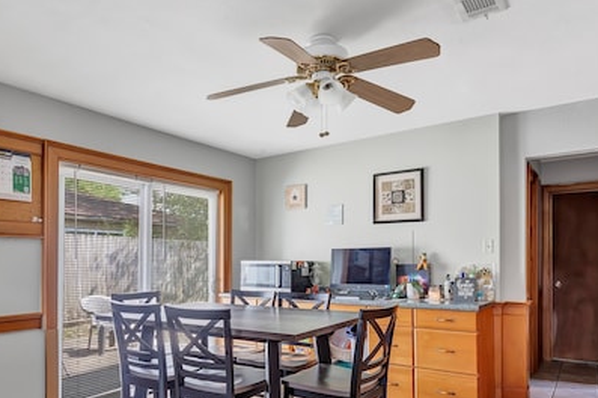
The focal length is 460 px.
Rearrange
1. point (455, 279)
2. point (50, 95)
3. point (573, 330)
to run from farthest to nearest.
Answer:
point (573, 330), point (455, 279), point (50, 95)

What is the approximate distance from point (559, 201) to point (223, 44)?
16.0ft

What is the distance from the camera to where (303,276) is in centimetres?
468

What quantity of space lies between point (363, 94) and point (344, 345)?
1.63 m

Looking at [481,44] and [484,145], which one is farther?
[484,145]

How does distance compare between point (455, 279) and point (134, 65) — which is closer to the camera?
point (134, 65)

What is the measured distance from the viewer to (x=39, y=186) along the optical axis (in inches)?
127

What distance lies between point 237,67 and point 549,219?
4.52 m

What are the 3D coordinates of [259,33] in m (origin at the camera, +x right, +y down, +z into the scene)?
(-0.22, -0.87, 2.56)

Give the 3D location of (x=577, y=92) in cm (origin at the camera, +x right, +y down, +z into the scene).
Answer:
(202, -76, 367)

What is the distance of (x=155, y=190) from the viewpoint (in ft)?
14.0

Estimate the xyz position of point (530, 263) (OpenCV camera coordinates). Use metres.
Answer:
(2.18, 0.62, 4.56)

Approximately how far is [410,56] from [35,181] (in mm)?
2643

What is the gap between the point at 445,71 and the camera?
3150 millimetres

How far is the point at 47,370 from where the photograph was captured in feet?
10.2

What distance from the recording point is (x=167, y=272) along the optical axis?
168 inches

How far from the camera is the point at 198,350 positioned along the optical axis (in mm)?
2437

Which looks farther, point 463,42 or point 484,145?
point 484,145

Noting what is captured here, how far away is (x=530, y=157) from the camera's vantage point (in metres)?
4.10

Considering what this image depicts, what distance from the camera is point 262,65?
296 cm

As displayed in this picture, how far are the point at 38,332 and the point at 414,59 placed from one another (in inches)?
118

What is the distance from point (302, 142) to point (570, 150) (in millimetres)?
2319

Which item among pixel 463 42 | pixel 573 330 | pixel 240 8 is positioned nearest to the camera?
pixel 240 8
